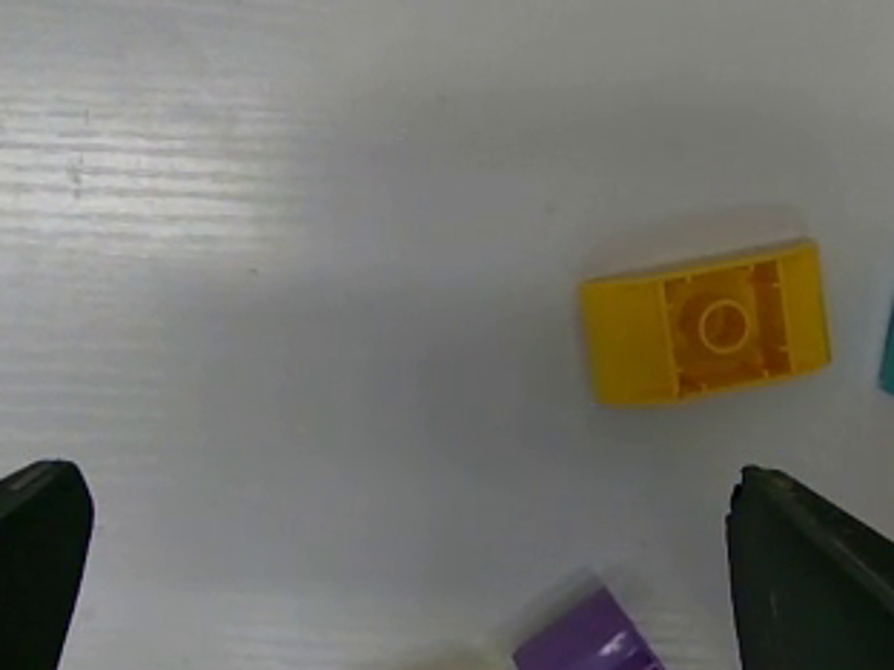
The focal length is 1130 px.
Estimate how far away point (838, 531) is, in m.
0.115
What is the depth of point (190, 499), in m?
0.290
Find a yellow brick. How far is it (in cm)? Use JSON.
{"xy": [712, 327], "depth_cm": 27.9}
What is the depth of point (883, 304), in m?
0.300
